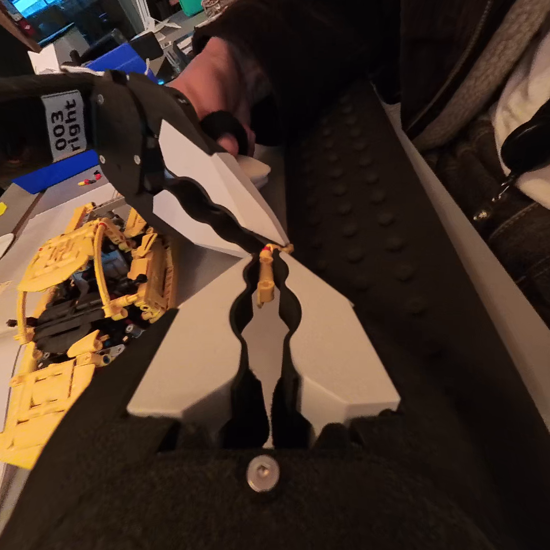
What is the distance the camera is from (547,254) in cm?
18.3

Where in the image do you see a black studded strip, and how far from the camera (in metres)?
(368, 236), 0.178 metres

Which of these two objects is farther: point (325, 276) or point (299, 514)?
point (325, 276)

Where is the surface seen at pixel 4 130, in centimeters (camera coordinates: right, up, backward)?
(-13.7, 7.3, -14.0)

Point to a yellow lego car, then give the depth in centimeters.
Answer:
(83,308), 20.9 centimeters

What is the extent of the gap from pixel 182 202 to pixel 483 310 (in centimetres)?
18.0

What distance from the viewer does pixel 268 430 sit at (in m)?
0.156

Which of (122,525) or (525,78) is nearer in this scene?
(122,525)

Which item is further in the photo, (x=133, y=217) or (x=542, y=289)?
(x=133, y=217)

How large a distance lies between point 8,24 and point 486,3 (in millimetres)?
4877

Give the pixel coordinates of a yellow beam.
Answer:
(266, 281)

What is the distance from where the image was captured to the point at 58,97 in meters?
0.161

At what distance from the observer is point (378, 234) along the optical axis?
175 millimetres

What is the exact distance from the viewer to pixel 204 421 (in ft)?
0.211

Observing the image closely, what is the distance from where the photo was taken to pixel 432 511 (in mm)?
45

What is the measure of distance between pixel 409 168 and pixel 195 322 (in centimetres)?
18.3

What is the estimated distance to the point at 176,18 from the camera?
1.214 metres

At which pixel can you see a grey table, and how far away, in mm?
[212,265], 251 mm

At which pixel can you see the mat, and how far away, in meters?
(351, 201), 0.202 meters

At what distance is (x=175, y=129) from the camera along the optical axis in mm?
161

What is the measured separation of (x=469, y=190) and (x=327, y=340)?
9.12 inches

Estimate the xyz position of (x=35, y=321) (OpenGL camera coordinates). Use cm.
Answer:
(-19.3, -3.7, -21.9)
